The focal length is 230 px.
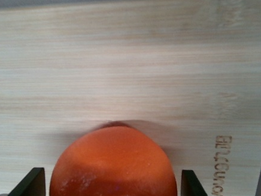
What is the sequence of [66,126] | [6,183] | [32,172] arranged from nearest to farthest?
[32,172]
[66,126]
[6,183]

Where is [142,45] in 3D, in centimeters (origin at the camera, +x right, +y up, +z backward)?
(0.7, 3.0, -13.4)

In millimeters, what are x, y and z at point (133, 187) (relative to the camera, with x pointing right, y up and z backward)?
(1, -45, -117)

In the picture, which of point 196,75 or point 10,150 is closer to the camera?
point 196,75

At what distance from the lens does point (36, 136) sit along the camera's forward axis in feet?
0.564

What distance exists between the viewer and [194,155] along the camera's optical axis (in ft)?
0.530

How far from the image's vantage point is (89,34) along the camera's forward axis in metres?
0.135

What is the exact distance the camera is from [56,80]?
150 millimetres

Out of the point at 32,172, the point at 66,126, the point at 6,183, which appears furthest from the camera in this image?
the point at 6,183

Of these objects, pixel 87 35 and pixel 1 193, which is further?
pixel 1 193

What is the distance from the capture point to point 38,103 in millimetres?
159

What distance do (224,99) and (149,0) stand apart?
73mm

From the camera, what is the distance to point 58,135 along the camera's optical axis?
0.169 meters

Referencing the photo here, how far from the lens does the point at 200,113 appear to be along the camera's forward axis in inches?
5.80

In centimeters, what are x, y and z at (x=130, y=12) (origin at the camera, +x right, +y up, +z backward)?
(0.0, 4.7, -12.8)

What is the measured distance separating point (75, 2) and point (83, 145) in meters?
0.086

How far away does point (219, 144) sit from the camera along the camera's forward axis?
15.5 cm

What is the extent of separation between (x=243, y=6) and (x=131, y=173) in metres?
0.104

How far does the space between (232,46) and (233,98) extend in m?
0.032

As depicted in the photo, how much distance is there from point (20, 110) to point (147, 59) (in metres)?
0.098

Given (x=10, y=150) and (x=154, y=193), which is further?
(x=10, y=150)

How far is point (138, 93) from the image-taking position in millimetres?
147

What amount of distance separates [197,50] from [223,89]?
0.029 m
